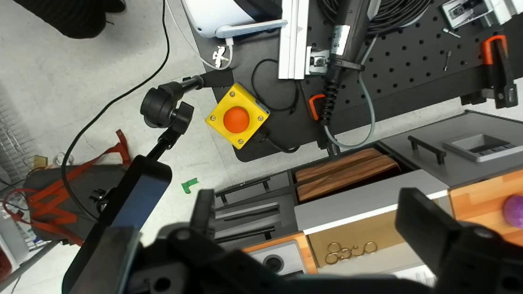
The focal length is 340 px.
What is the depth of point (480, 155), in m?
0.86
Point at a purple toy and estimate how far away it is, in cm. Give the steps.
Position in the image: (522, 211)
Endpoints: (521, 195), (521, 228)
Size in the image = 228 - 195 = 33 px
Physical size ≈ 7.2 cm
Distance from the camera = focal length · physical size / size in the image = 340 · 7.2 / 33 = 74.2 cm
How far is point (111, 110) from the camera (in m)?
1.35
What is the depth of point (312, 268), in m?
0.87
